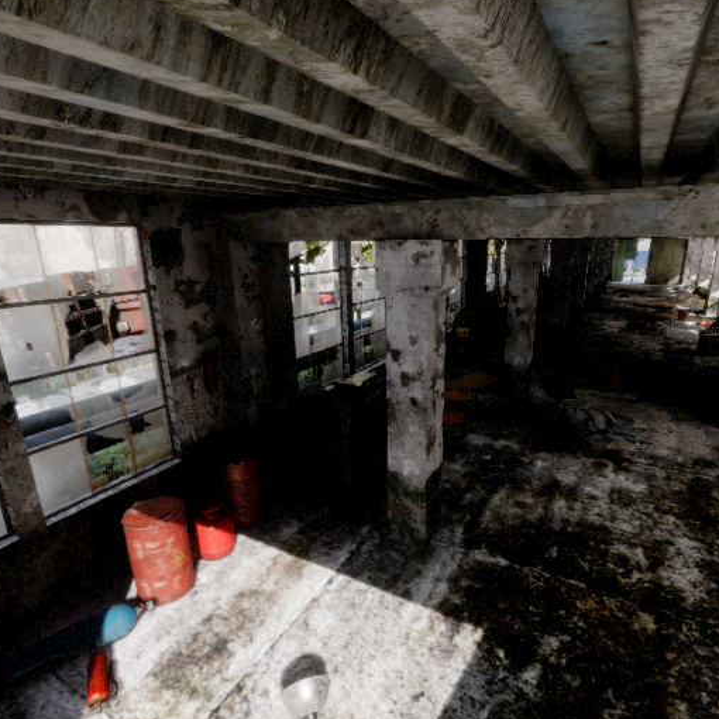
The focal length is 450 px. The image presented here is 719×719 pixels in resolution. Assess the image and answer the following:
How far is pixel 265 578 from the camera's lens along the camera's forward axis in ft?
18.0

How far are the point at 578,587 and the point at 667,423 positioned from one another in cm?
626

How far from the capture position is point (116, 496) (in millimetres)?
5690

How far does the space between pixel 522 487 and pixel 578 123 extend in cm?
593

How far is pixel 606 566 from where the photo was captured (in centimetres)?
538

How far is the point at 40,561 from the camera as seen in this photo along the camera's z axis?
5026 millimetres

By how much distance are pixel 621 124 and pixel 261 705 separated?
5.44 m

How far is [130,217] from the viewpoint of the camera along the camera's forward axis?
5516 mm

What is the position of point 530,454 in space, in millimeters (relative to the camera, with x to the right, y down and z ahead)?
(3282, 1828, 8353)

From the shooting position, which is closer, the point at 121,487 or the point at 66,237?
the point at 121,487

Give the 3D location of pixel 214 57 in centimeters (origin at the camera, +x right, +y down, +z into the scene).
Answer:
(-53, -112, 175)

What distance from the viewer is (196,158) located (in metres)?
3.58

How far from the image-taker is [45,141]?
2.76m

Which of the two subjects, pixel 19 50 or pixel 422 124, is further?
pixel 422 124

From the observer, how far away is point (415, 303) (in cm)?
515

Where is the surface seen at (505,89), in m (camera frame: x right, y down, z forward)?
(0.59, -1.07, 1.81)

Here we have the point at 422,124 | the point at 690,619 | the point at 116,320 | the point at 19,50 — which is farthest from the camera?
the point at 116,320

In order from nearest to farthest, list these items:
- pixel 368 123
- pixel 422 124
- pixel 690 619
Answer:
pixel 422 124, pixel 368 123, pixel 690 619

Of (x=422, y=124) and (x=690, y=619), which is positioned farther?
(x=690, y=619)

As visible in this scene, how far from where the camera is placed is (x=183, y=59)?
1.66m

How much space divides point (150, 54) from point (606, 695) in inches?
214

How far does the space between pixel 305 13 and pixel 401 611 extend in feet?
17.1

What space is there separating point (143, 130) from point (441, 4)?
2.09 metres
